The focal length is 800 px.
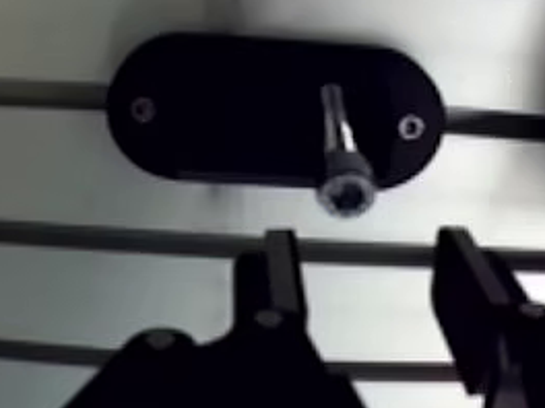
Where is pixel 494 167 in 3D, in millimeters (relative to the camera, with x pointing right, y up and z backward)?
(75, 12, -261)

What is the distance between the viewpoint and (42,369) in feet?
0.938

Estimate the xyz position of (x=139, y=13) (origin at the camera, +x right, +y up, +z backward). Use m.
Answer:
(-0.040, 0.058, -0.233)

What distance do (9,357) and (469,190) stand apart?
0.586 feet

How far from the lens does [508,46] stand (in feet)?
0.801

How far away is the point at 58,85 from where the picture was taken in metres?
0.247

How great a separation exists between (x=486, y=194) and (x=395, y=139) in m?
0.045

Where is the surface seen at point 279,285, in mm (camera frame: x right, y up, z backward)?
(1, -16, -152)

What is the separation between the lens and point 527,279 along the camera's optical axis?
0.921ft

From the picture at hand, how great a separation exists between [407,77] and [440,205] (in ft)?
0.164

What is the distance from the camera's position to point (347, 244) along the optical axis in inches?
10.82

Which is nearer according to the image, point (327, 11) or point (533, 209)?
point (327, 11)

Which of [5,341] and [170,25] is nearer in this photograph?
[170,25]

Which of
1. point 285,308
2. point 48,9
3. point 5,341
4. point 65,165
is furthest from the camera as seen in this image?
point 5,341

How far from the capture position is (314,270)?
27.4 centimetres

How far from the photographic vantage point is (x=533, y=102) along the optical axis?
0.252 metres

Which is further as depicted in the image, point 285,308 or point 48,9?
point 48,9

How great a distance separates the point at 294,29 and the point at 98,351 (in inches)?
5.49

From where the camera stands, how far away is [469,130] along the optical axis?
0.259 meters

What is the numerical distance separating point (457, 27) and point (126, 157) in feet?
0.363

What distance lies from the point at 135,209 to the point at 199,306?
4.3 cm

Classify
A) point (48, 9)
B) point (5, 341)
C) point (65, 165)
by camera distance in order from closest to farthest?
point (48, 9) < point (65, 165) < point (5, 341)

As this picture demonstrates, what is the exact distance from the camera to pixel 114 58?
0.239 meters
